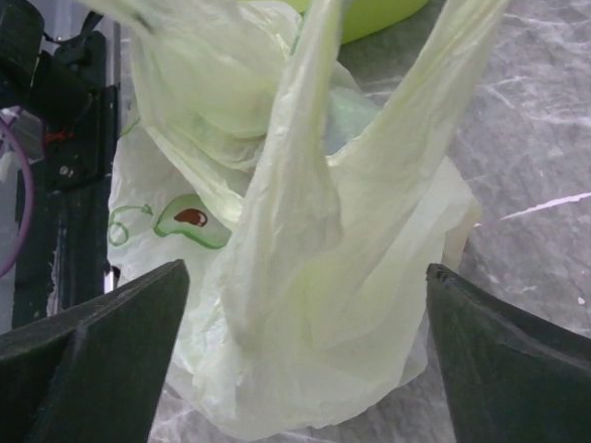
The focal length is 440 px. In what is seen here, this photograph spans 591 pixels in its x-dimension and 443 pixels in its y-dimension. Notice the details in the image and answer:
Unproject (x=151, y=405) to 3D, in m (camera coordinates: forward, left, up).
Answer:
(0.125, 0.040, -0.052)

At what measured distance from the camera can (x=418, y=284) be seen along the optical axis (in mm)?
216

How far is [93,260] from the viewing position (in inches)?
17.06

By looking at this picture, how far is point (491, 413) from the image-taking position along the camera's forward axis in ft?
0.30

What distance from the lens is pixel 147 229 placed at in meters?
0.27

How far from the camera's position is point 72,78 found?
465 millimetres

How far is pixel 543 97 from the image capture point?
328mm

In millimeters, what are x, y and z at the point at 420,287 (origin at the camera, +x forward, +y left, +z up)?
(216, -63, -33)

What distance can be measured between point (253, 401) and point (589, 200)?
26.8 centimetres

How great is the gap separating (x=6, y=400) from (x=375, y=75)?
1.227ft

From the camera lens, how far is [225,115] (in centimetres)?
25.2

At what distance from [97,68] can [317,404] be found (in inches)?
18.56

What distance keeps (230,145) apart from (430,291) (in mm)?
164

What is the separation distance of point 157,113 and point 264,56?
0.231ft

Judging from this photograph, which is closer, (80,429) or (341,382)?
(80,429)

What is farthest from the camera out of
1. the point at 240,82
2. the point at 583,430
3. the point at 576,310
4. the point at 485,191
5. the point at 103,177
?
the point at 103,177

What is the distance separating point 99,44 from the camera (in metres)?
0.52

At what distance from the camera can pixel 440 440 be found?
284 millimetres

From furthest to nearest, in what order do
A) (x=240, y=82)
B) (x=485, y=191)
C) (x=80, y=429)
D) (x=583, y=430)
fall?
(x=485, y=191) > (x=240, y=82) > (x=80, y=429) > (x=583, y=430)

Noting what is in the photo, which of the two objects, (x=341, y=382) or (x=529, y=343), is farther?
(x=341, y=382)

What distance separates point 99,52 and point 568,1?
1.595ft

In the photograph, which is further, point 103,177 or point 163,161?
point 103,177

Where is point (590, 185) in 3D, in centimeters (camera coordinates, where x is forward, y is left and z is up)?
(29.7, -21.0, 2.5)
